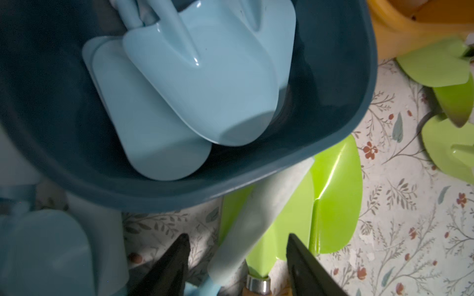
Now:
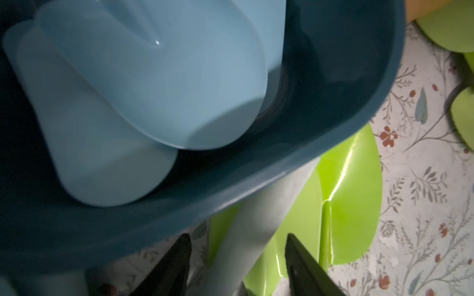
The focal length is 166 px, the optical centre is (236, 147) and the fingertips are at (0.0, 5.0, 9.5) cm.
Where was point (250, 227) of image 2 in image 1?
[257, 211]
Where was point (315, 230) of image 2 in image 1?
[307, 223]
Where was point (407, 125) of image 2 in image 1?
[386, 142]
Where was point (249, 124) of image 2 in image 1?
[263, 130]
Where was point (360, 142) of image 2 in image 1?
[345, 152]
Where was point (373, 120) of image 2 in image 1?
[358, 136]
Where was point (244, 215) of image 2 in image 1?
[253, 201]
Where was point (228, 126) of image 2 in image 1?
[248, 129]
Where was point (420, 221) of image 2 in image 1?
[393, 224]
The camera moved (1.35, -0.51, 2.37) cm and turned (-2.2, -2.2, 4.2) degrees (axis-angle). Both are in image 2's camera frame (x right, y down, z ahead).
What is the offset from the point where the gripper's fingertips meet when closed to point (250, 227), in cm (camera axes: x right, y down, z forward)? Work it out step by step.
Same point in image 1: (257, 211)
Lens distortion: small
Without the rotation = (257, 211) rotated by (2.2, 2.2, -4.2) degrees = (268, 202)
Shift in y = 202 - 227 = -25 px
Pixels from centre = 202 - 147 = 55 px
Depth = (focal length * move down - pixels from centre * move ahead) / shift = (166 * (-0.51) - 55 * 2.37) / (-25) = (-84.66 - 130.35) / (-25) = -215.01 / (-25) = 8.6 cm
Right of the camera ~ 0.7 cm
Down from the camera ~ 3.9 cm
From the fingertips = (right, down, depth) - fingertips = (0.7, 3.9, 8.6) - (0.0, 5.0, 9.5) = (0.7, -1.1, -0.9) cm
Between the fingers? maybe
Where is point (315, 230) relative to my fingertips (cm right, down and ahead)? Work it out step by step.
Same point in image 1: (307, 223)
Lens distortion: small
Without the rotation = (307, 223) rotated by (2.2, 2.2, -4.2) degrees = (319, 211)
Shift in y = 211 - 230 = -19 px
Pixels from centre = 211 - 147 = 64 px
Depth = (focal length * move down - pixels from centre * move ahead) / shift = (166 * (-0.51) - 64 * 2.37) / (-19) = (-84.66 - 151.68) / (-19) = -236.34 / (-19) = 12.4 cm
Right of the camera ~ 6.0 cm
Down from the camera ~ 5.8 cm
From the fingertips = (right, down, depth) - fingertips = (6.0, 5.8, 12.4) - (0.0, 5.0, 9.5) = (6.0, 0.8, 2.9) cm
Between the fingers? no
